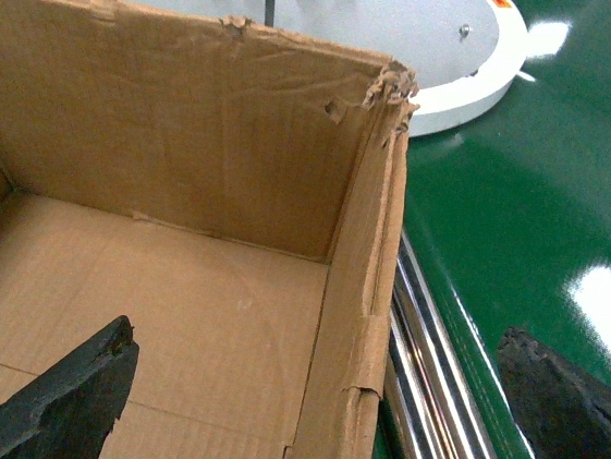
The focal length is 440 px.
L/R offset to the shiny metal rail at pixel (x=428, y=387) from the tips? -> Right by 10.1 centimeters
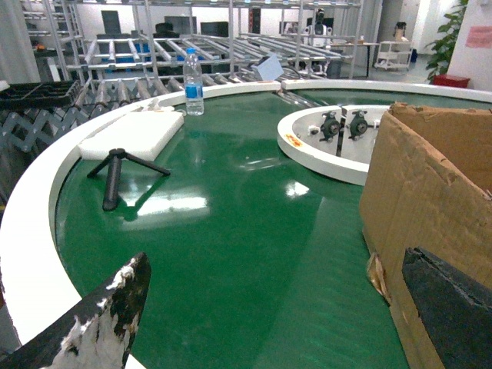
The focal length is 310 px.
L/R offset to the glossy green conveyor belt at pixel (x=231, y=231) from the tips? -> Left by 4.3 centimeters
